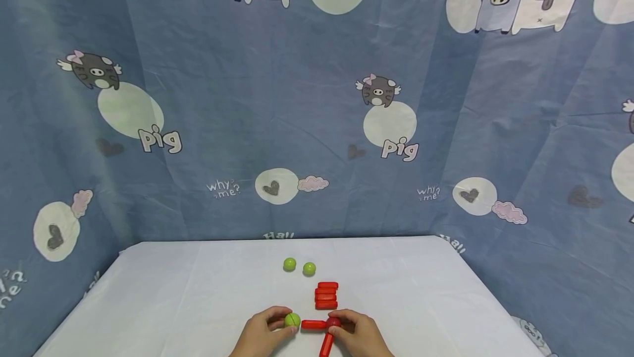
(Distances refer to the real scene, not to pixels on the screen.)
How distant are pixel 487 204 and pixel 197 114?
0.809m

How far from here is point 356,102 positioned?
1.976 feet

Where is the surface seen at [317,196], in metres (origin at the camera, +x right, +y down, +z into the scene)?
(-0.022, 0.062, 0.738)

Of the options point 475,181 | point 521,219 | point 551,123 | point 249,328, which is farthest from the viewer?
point 475,181

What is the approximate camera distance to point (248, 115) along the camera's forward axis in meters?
0.585

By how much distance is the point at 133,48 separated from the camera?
479 millimetres

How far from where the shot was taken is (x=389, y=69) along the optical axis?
545mm

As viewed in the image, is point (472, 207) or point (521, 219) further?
point (472, 207)

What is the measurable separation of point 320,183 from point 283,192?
0.365 feet

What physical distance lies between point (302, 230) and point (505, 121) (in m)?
0.665

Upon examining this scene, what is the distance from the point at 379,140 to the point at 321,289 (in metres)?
0.453

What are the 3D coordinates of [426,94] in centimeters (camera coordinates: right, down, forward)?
(24.7, -22.6, 58.3)

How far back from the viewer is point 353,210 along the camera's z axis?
78.6cm

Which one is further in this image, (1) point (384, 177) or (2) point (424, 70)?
(1) point (384, 177)

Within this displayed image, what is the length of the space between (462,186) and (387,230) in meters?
0.286

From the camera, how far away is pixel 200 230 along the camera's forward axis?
2.381 feet

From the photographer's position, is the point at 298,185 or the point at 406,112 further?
the point at 298,185

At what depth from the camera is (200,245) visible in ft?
2.328

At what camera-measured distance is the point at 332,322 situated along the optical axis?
51.1 centimetres

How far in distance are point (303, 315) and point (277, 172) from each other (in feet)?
1.276

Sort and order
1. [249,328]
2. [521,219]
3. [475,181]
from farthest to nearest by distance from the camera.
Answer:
[475,181]
[521,219]
[249,328]

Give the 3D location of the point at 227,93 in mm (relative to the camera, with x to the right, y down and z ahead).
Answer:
(-224, -217, 549)

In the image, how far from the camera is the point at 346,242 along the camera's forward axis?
0.794 m
